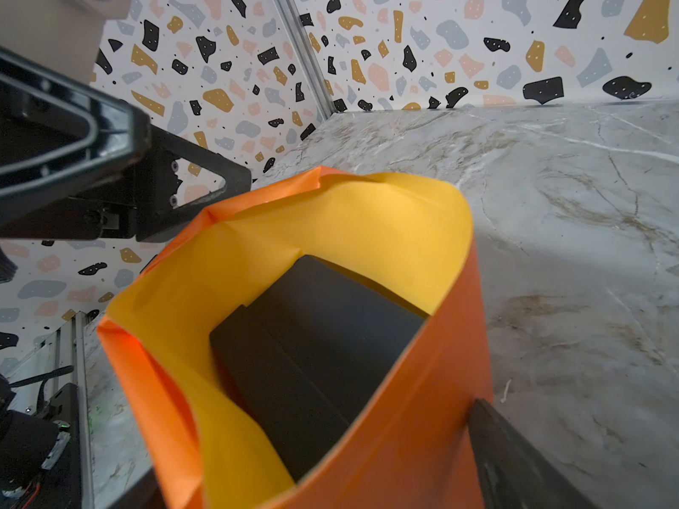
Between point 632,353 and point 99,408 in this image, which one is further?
point 99,408

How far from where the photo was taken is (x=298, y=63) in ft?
2.410

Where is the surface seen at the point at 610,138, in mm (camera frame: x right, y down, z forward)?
(322, -128, 323)

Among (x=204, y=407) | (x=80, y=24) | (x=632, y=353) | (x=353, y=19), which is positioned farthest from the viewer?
(x=353, y=19)

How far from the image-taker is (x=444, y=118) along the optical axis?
1.674 feet

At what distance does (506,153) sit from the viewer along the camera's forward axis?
0.382 meters

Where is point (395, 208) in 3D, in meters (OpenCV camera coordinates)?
(0.027, -0.020, 0.133)

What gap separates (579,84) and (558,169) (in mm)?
190

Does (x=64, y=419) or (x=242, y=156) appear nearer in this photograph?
(x=64, y=419)

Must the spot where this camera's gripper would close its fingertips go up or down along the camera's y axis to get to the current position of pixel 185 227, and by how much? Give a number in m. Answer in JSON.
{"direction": "up", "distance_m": 0.065}

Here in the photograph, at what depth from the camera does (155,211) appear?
0.175 metres

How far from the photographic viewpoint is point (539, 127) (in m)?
0.388

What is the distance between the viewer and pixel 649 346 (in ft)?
0.622

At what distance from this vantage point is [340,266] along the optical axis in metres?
0.170

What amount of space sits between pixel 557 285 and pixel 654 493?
5.30 inches

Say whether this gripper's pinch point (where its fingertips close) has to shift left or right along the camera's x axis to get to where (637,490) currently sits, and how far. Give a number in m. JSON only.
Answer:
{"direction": "right", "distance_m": 0.162}

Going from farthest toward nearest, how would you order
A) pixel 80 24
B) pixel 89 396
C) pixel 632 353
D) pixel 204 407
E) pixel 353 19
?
pixel 353 19 > pixel 89 396 > pixel 632 353 > pixel 80 24 > pixel 204 407

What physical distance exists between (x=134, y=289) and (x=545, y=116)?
51.4cm

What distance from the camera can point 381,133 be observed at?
1.884ft

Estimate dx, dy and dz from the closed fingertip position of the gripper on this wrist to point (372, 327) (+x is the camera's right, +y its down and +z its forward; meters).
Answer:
(0.011, -0.018, 0.038)

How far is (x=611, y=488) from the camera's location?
0.157m

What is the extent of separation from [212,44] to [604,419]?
2.635ft

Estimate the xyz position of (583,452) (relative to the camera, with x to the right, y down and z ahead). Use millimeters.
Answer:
(152, 114, 171)

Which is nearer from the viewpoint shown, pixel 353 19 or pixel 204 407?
pixel 204 407

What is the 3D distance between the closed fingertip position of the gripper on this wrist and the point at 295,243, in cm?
10.4

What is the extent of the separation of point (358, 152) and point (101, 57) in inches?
18.98

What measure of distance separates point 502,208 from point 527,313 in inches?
5.16
